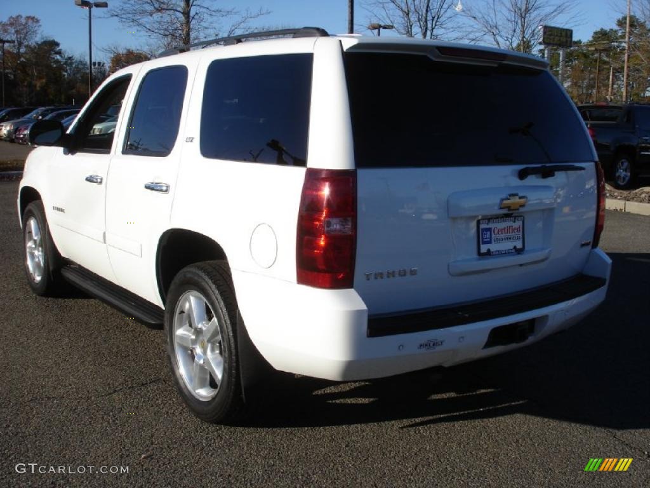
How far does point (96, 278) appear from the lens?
16.7 ft

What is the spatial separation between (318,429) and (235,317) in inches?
31.1

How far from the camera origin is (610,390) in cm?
418

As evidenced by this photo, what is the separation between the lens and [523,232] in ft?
11.6

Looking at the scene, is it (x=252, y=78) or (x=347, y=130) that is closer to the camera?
(x=347, y=130)

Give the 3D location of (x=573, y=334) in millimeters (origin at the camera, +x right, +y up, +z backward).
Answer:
(1911, -696, -5227)

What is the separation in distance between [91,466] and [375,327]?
149 cm

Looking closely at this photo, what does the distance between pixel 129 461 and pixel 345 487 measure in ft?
3.40

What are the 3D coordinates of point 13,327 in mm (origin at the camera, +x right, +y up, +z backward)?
(-2358, -632, -5148)

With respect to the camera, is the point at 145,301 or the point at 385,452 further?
the point at 145,301

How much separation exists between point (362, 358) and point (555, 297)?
127cm

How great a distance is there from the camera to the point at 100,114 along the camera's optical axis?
5.18 metres

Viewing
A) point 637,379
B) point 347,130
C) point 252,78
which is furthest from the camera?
point 637,379

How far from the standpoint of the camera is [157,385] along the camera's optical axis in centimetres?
413

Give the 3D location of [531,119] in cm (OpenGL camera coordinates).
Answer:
(113, 68, -372)

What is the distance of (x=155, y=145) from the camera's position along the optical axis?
4.14 m

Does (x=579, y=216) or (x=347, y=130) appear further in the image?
(x=579, y=216)

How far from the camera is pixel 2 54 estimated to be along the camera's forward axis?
64.9m

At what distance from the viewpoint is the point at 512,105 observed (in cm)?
363

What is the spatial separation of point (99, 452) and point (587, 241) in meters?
2.88

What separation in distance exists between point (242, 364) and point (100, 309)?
2735 mm

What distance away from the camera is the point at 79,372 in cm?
430

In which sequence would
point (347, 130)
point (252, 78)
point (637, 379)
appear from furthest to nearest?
point (637, 379)
point (252, 78)
point (347, 130)
